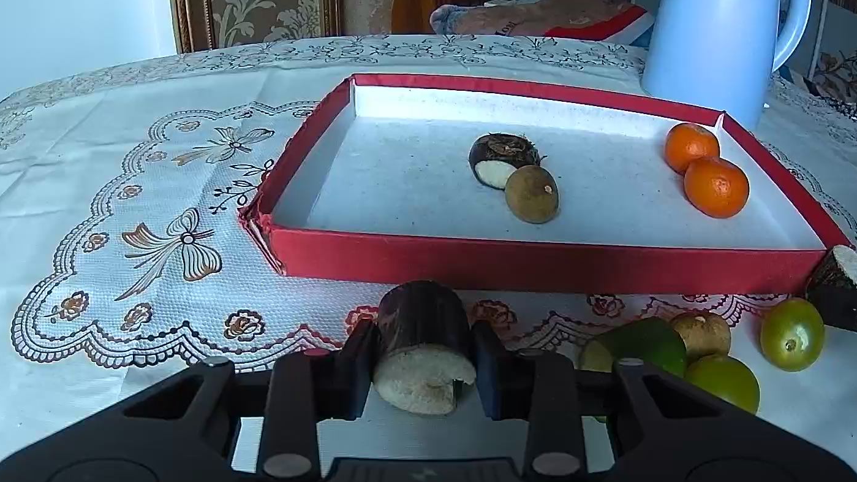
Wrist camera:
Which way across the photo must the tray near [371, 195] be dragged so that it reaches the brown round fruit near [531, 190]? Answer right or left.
Right
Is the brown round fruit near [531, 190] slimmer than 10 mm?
No
